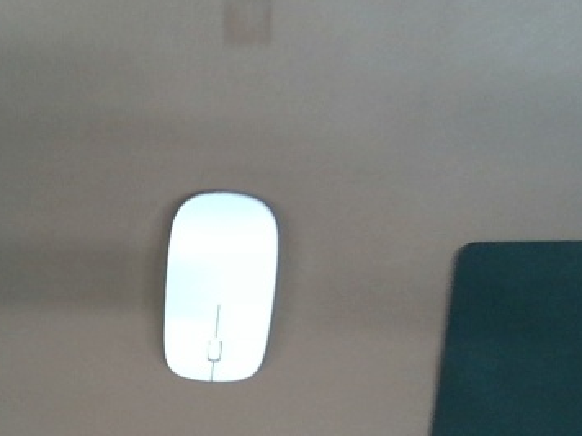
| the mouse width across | 60 millimeters |
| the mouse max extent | 110 millimeters |
